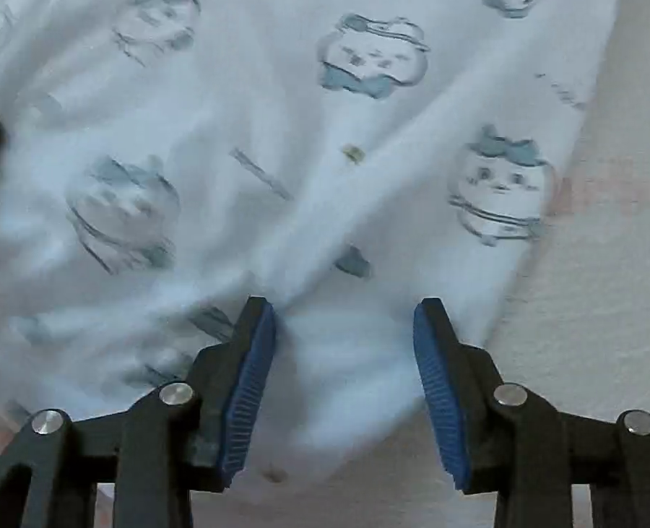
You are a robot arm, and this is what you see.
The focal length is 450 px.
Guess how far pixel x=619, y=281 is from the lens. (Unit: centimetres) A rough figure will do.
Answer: It's 11 centimetres away.
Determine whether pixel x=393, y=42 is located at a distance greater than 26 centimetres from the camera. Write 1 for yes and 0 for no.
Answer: 0
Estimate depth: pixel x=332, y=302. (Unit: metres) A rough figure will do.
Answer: Roughly 0.12 metres.
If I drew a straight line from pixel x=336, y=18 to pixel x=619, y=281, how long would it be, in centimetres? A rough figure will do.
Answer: 12 centimetres
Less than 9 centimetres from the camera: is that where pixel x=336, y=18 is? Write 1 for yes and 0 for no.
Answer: 0
